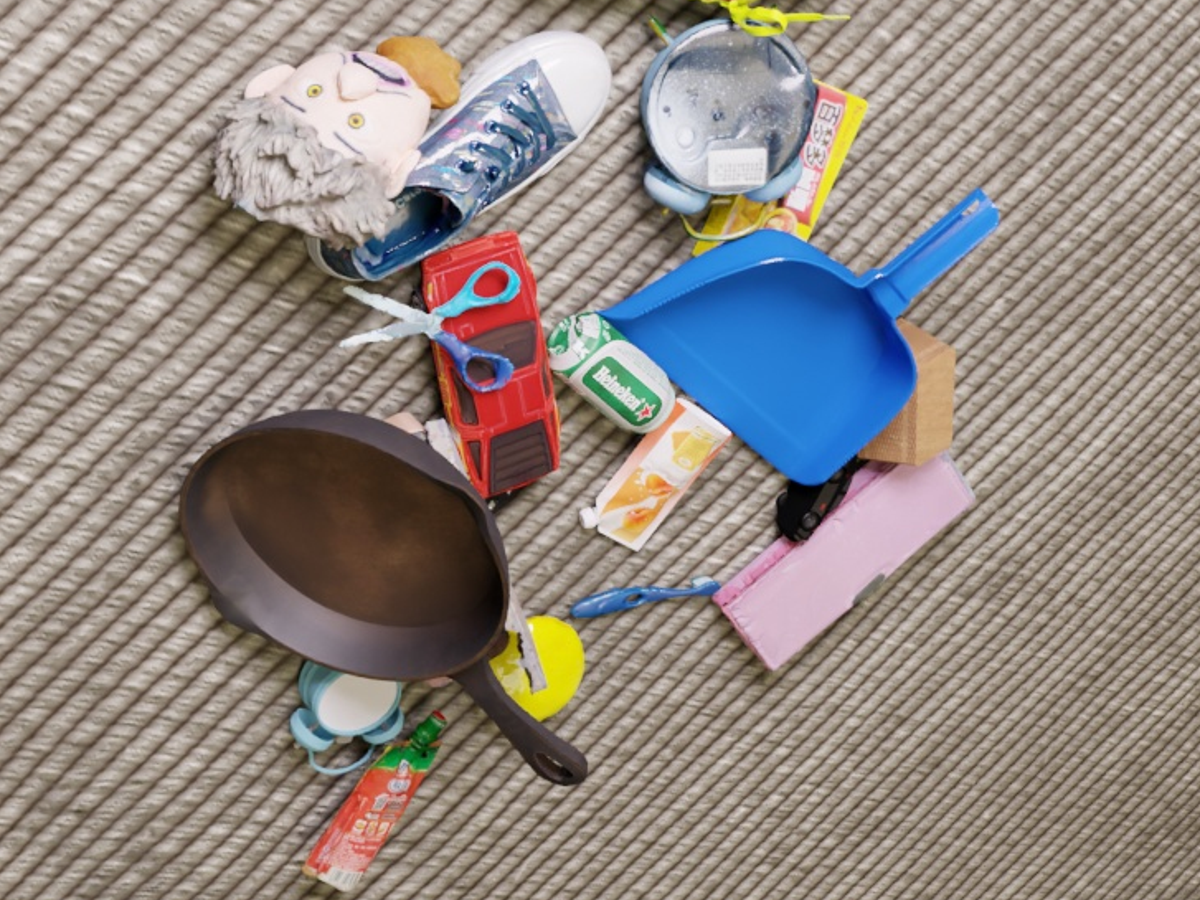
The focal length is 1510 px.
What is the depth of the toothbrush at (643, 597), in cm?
121.6
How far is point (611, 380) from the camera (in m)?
1.07
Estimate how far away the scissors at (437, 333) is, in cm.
100.1
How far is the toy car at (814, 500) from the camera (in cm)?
122.6
